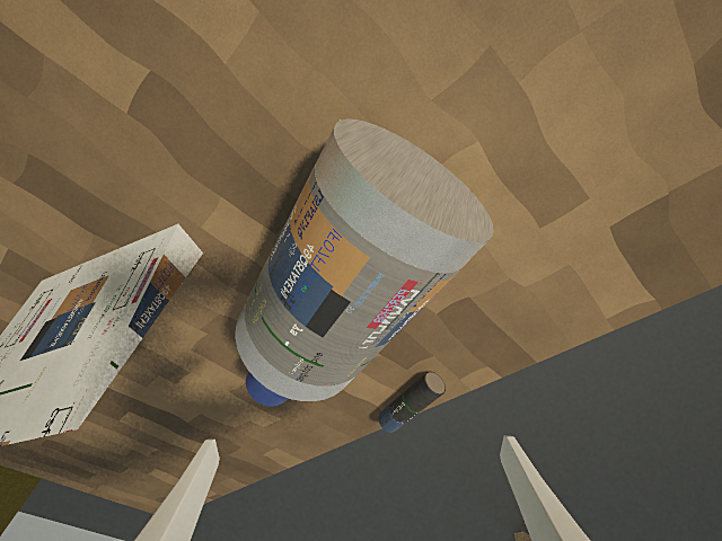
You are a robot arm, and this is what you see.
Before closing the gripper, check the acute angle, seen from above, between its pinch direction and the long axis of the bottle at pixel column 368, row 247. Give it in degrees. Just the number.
60

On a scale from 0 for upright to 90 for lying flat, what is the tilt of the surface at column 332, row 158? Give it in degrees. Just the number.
24

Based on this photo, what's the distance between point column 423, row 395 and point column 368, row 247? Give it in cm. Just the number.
17

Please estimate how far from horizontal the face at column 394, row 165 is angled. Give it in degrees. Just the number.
90

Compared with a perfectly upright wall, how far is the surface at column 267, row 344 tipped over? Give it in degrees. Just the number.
56

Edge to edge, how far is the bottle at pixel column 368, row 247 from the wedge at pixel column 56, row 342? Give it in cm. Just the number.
3

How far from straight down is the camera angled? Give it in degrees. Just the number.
38

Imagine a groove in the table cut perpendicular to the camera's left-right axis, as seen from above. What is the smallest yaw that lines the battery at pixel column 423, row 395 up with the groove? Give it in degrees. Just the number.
24

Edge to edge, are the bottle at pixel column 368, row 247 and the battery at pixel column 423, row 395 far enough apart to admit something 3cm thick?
yes

